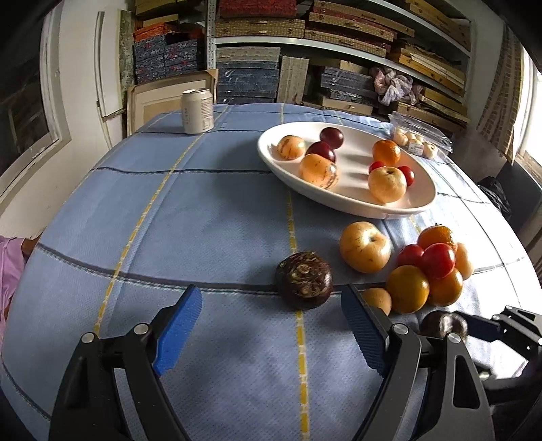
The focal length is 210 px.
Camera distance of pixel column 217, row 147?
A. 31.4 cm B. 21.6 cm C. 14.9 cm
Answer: A
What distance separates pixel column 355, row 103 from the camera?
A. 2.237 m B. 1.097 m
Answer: B
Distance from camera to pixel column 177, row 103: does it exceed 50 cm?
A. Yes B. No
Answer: A
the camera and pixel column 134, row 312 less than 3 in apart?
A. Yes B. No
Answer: B
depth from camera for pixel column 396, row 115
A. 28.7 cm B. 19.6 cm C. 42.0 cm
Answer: C
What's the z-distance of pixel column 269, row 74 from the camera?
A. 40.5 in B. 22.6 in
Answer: A
